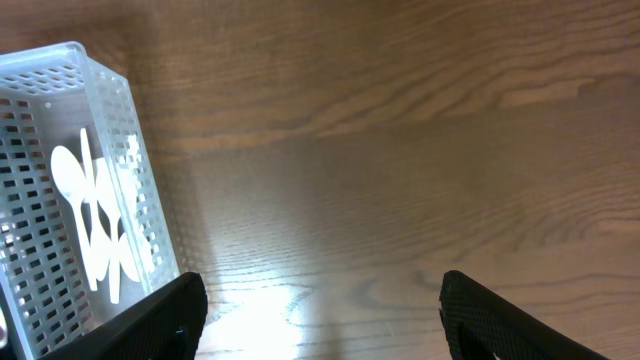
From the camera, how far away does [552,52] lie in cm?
37.8

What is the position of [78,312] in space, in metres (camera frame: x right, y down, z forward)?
(-0.263, 0.148, 0.354)

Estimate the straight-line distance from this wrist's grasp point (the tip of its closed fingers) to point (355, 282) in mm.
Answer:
318

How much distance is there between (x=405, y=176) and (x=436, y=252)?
103 mm

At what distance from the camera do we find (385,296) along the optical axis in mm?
399

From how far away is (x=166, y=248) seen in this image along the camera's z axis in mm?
362

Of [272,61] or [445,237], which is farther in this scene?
[445,237]

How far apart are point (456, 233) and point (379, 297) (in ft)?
0.403

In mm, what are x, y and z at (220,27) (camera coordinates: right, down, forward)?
(-107, -167, 357)

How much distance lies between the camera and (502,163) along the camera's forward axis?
38.9 centimetres

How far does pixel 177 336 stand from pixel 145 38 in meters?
0.369

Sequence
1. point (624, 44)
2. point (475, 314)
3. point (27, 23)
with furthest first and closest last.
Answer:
point (624, 44) > point (27, 23) > point (475, 314)

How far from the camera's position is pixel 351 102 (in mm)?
373

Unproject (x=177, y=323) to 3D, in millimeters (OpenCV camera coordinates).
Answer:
(-34, 36, 79)

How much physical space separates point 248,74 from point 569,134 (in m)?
0.389

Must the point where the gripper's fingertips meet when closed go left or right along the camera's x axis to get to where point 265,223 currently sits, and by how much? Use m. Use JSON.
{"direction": "left", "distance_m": 0.060}

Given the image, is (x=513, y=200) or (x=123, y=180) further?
(x=513, y=200)

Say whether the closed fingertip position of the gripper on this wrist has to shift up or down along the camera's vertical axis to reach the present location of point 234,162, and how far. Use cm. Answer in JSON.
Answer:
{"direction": "up", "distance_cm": 5.3}

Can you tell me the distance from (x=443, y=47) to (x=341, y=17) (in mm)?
122

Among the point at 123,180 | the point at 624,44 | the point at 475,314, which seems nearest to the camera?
the point at 475,314

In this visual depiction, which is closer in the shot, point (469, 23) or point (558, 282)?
point (469, 23)

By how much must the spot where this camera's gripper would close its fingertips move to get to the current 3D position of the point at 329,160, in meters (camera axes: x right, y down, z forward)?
(0.015, -0.056, 0.284)

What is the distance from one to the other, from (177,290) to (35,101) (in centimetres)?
39.6

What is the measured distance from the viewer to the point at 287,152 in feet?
1.230

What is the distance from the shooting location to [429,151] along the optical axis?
38.3 cm

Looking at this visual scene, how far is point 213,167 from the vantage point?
37.2 cm

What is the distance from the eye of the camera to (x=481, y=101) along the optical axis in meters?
0.380
